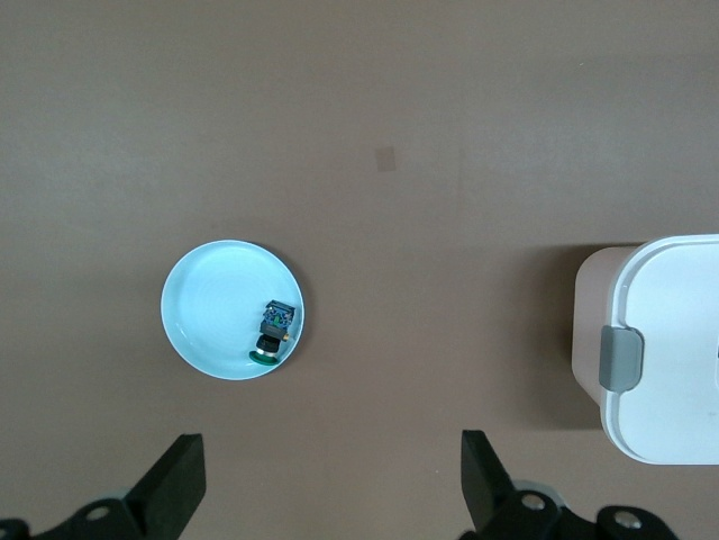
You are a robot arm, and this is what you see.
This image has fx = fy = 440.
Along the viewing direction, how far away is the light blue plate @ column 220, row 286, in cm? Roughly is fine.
Approximately 57 cm
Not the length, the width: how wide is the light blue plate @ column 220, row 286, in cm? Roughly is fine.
Approximately 19 cm
